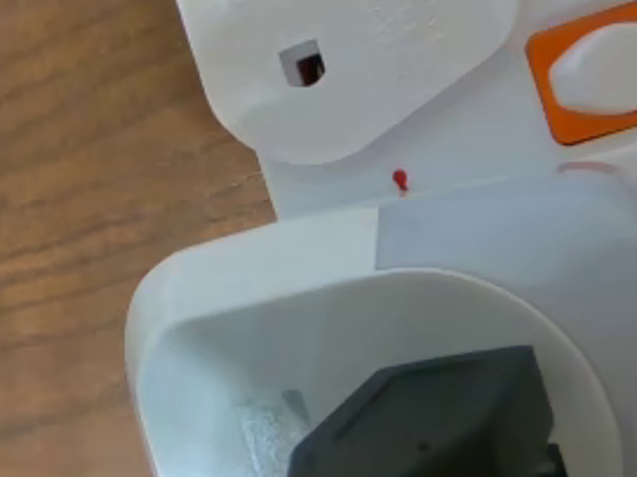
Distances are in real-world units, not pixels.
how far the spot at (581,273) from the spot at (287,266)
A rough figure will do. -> Around 3 cm, point to point.
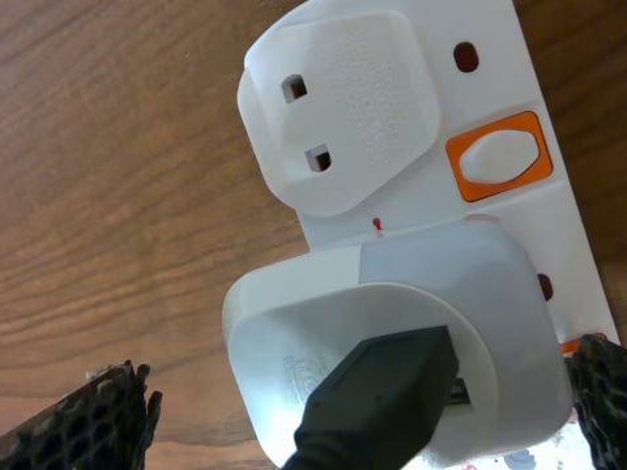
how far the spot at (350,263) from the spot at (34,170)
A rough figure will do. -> Around 17 cm, point to point.
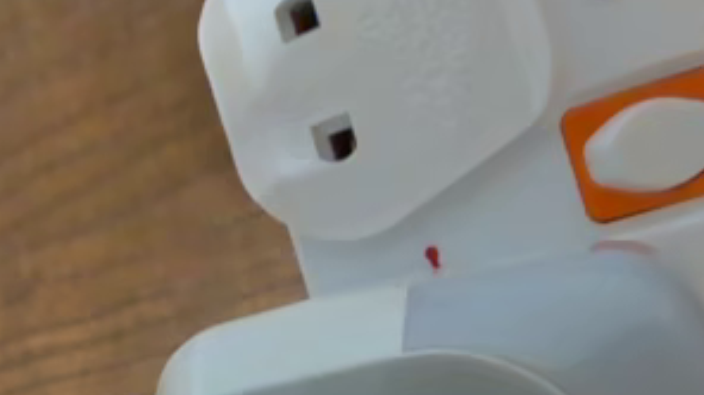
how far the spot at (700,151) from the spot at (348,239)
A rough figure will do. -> Around 5 cm, point to point.
